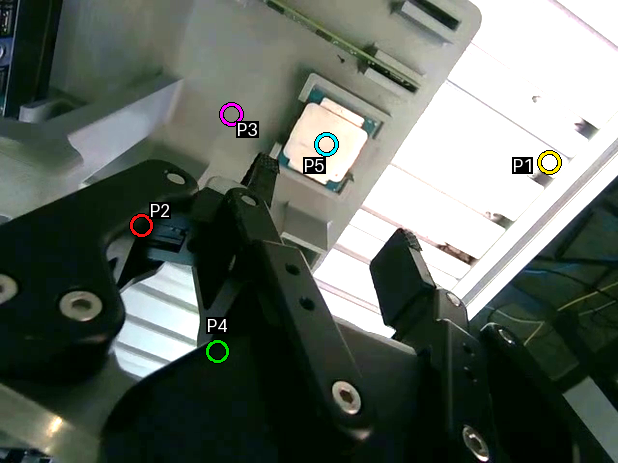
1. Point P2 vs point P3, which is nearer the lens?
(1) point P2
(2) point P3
1
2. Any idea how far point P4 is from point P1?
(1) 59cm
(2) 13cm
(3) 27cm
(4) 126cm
3
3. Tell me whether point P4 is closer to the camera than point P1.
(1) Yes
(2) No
1
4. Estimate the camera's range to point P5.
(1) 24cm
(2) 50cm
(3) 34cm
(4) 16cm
1
